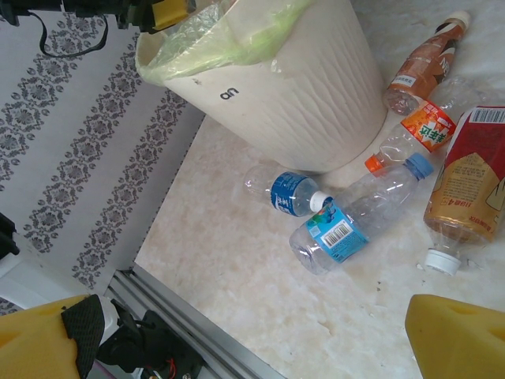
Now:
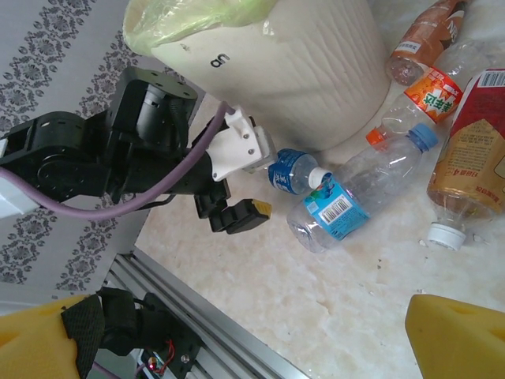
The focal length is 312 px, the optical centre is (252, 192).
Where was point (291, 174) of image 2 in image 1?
[293, 198]
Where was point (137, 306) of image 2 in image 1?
[138, 325]
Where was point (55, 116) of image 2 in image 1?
moved
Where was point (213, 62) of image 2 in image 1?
[223, 95]
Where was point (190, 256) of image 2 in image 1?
[191, 274]
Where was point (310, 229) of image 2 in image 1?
[312, 251]
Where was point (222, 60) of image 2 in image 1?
[232, 93]
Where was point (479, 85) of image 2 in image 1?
[470, 120]
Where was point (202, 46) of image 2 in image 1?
[213, 81]
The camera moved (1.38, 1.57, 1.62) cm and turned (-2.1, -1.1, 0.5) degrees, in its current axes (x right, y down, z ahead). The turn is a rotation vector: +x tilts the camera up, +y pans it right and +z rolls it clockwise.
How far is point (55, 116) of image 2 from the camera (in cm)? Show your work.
Same point in image 1: it moved, so can't triangulate
Estimated depth ≈ 28.3 cm
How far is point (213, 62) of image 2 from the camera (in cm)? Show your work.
Same point in image 1: (223, 95)
Lens distortion: small
With the camera's turn undone = (223, 95) rotated by (2.1, 1.1, -0.5) degrees = (228, 83)
Shift in y = 83 − 62 = 21 px
Pixels from centre = 83 − 192 = -109 px
Depth = (focal length × move down − pixels from centre × move ahead) ÷ shift = (312 × 1.57 − (-109) × 1.62) ÷ 21 = (489.84 − (-176.58)) ÷ 21 = 666.42 ÷ 21 = 31.7 cm
